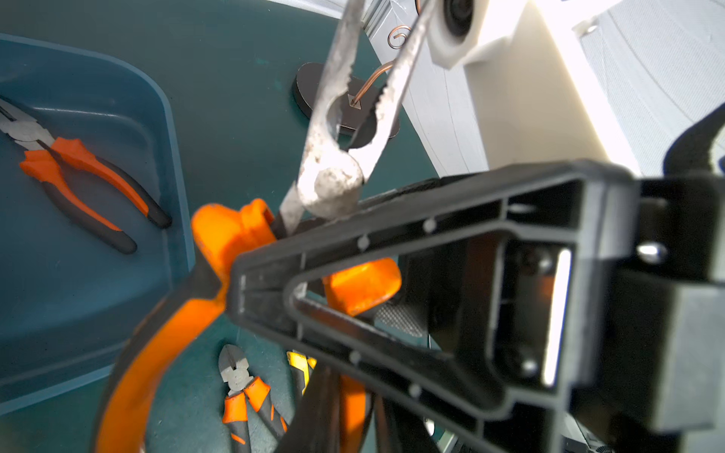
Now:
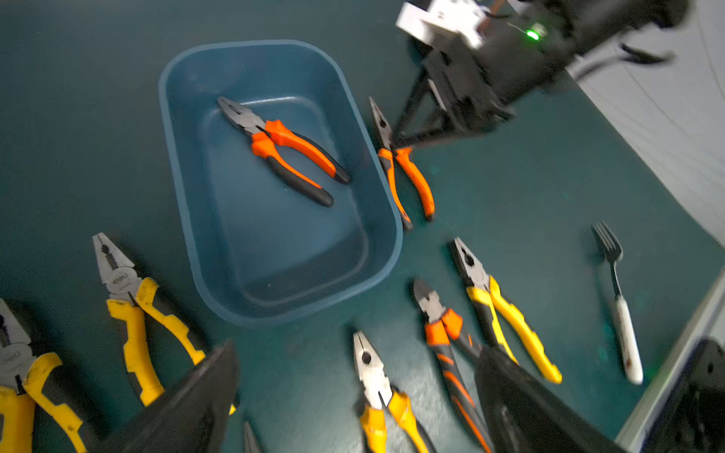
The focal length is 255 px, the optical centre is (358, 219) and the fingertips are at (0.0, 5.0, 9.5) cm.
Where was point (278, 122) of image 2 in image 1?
[76, 141]
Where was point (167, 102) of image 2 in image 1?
out of view
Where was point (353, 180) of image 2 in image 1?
[172, 224]
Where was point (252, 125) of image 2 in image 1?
[30, 139]
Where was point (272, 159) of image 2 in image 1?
[50, 186]
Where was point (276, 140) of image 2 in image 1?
[66, 164]
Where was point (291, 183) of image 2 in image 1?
[75, 219]
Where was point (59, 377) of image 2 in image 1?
out of view
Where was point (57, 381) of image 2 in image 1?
out of view
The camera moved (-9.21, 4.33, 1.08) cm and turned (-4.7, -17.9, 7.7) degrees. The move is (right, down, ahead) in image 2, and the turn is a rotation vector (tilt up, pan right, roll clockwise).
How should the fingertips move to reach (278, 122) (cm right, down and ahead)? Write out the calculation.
Same point in image 1: (76, 141)
Lens distortion: small
With the camera's turn undone = (76, 141) rotated by (4.7, 17.9, -7.7) degrees = (201, 165)
Disparity in x = 201 - 278 = -77 px
Pixels from centre = 201 - 358 = -157 px
Depth = (focal length * move right - pixels from centre * move ahead) / disparity = (255 * (-9.21) - (-157) * 1.08) / (-77) = (-2348.55 - (-169.56)) / (-77) = -2178.99 / (-77) = 28.3 cm
Right of the camera ~ -8.9 cm
Down from the camera ~ -10.1 cm
Offset = (right, down, depth) - fingertips = (-8.9, -10.1, 28.3) - (0.0, 5.0, 9.5) = (-8.9, -15.1, 18.8) cm
Between the fingers? no
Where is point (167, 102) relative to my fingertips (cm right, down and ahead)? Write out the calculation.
Same point in image 1: out of view, so can't triangulate
Depth ~ 21.5 cm
Right of the camera ~ -16.2 cm
Down from the camera ~ -9.3 cm
Offset = (right, down, depth) - fingertips = (-16.2, -9.3, 21.5) - (0.0, 5.0, 9.5) = (-16.2, -14.3, 12.0) cm
Between the fingers? no
